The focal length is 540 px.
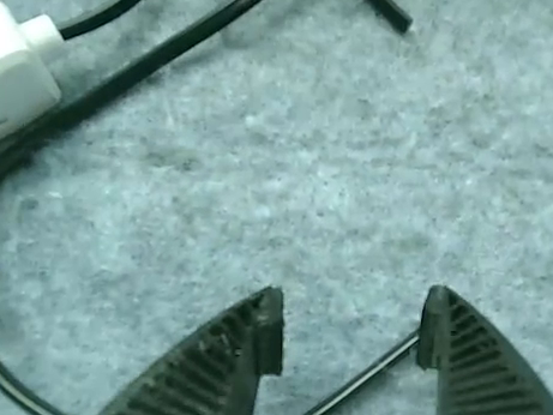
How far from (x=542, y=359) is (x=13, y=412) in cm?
12.8

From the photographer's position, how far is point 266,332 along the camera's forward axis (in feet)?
0.345

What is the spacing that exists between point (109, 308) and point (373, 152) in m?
0.078

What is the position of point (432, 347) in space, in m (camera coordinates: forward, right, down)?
(0.108, 0.032, 0.028)

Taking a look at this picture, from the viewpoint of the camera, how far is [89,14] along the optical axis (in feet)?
0.480

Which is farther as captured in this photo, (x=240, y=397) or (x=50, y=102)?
(x=50, y=102)

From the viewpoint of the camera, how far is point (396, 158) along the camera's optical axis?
0.467 feet

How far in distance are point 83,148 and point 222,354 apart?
7.8 centimetres

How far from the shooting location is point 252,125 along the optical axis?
0.148 meters

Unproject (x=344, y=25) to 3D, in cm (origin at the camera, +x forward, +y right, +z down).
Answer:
(15.3, 1.9, -5.2)

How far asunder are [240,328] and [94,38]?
0.099 metres

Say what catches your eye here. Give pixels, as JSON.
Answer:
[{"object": "thin black cord", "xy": [325, 409]}]

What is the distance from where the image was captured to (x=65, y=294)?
0.140m

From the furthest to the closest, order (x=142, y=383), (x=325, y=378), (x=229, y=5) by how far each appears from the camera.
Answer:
(x=229, y=5) > (x=325, y=378) > (x=142, y=383)

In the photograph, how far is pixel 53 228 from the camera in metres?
0.144

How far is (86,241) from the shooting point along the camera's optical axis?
0.143 m

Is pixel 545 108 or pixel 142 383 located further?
pixel 545 108

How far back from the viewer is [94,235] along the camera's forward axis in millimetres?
143
